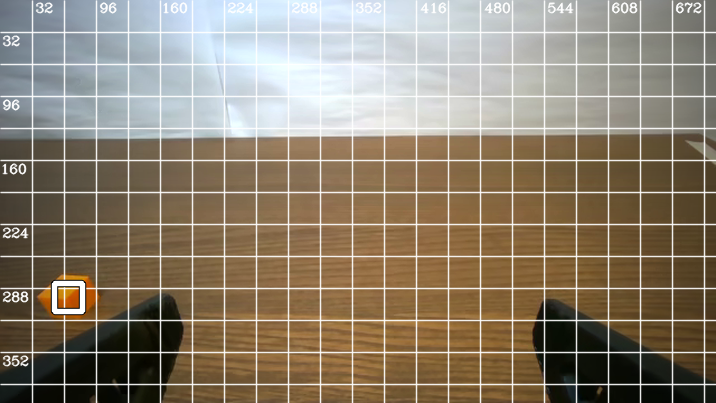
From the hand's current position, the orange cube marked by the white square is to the left.
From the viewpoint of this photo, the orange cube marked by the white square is 305 millimetres away.
